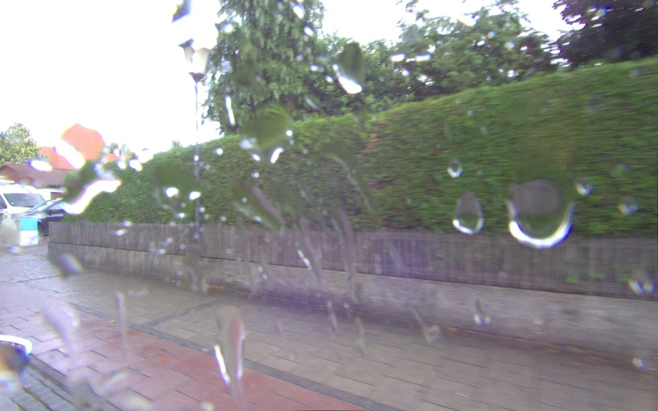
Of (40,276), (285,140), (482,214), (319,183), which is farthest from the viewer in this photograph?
(40,276)

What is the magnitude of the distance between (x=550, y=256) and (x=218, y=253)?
193 inches

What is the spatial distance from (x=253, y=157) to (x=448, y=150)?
300 cm

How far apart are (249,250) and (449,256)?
3.17 meters

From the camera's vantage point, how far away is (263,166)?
5195mm

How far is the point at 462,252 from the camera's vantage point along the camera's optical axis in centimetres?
369

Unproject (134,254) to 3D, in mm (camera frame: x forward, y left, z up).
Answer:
(7361, 4260, -912)

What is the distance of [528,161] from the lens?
328 cm

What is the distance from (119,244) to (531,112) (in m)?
8.45

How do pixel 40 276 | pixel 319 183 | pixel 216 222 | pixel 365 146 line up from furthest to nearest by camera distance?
pixel 40 276 → pixel 216 222 → pixel 319 183 → pixel 365 146

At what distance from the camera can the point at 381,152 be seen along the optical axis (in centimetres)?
413

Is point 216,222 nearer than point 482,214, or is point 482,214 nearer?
point 482,214

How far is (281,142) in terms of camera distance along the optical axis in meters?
5.07

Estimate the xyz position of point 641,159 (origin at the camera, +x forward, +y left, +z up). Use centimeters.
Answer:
(284, -264, 43)

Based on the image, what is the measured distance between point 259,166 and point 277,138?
20.0 inches

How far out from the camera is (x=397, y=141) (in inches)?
161

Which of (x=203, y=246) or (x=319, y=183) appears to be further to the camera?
(x=203, y=246)

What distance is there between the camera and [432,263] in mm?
3866

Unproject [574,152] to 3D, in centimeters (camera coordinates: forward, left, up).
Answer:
(307, -224, 52)

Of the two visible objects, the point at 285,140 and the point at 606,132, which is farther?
the point at 285,140

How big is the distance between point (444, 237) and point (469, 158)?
883mm

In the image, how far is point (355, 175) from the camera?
4.30 metres

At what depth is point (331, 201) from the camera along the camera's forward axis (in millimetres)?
4540
